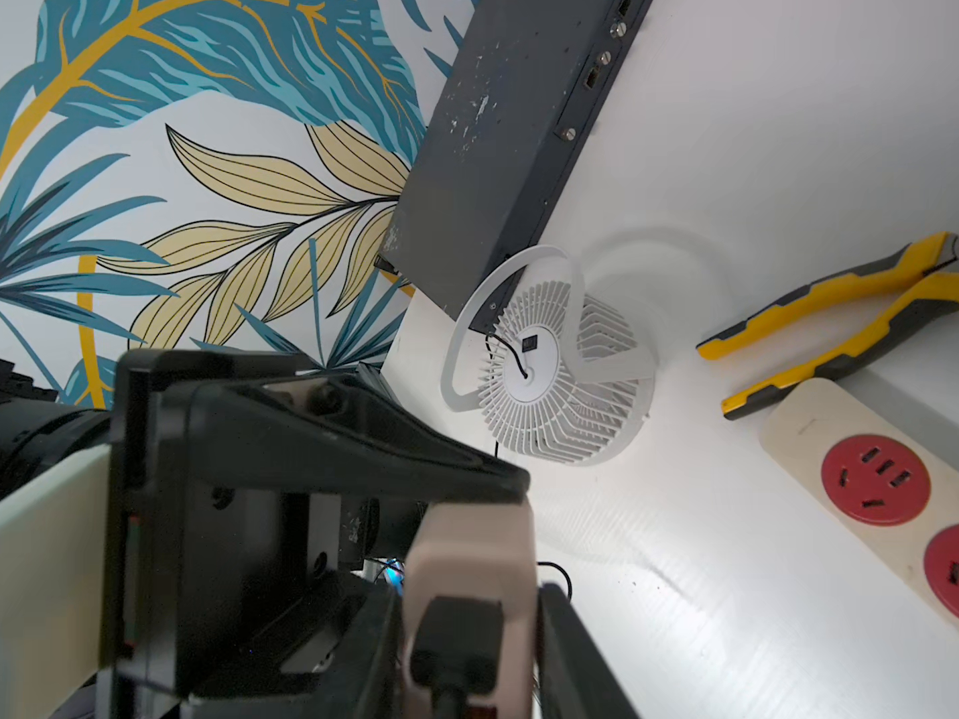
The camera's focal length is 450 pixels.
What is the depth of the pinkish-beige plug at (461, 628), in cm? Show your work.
True size ≈ 2.4 cm
Edge pixels: (401, 628), (536, 628)
Apparent size = 536 − 401 = 135 px
Distance from the camera = focal length × true size ÷ apparent size = 450 × 2.4 ÷ 135 = 8.0 cm
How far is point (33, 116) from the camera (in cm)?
46.9
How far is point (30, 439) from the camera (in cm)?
14.3
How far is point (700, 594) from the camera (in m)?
0.27
